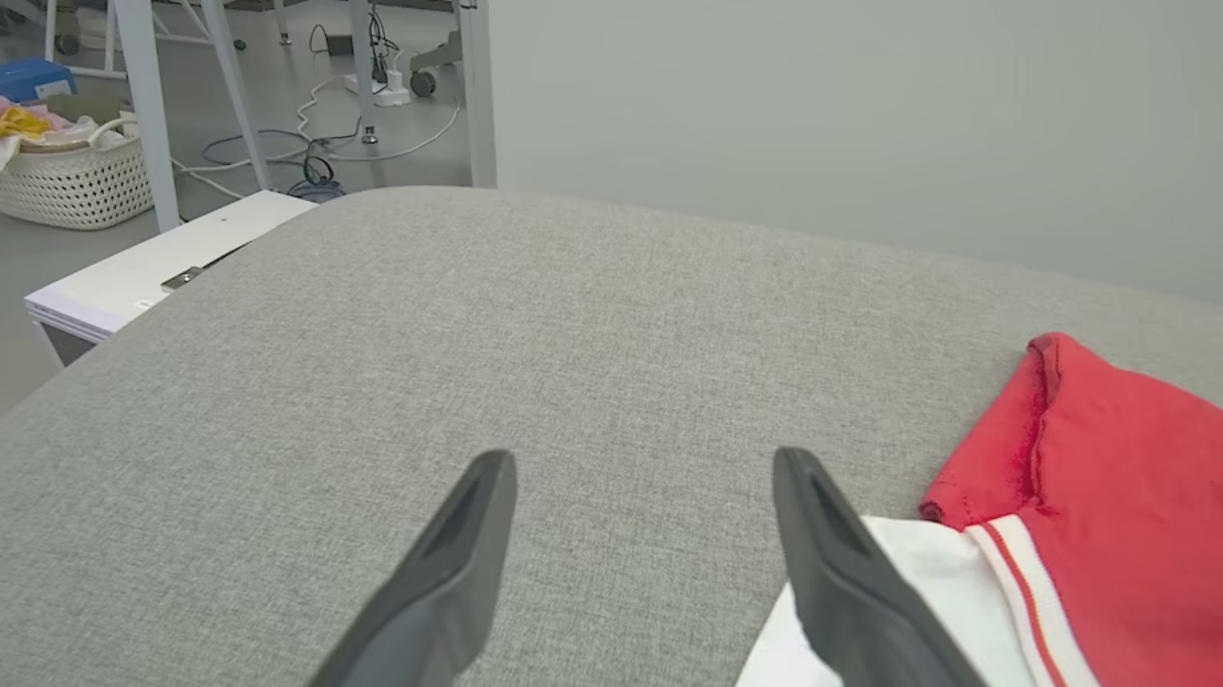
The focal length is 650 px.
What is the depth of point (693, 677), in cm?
18.6
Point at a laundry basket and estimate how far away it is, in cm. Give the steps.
Location: (75, 187)
Edges: (53, 147), (74, 228)
Size in pixels = √((74 - 53)² + (228 - 147)²) = 84 px
True size ≈ 13.3 cm
Distance = focal length · true size / size in pixels = 650 · 13.3 / 84 = 102.9 cm
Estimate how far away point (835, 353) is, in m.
0.301
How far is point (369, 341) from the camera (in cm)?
29.8
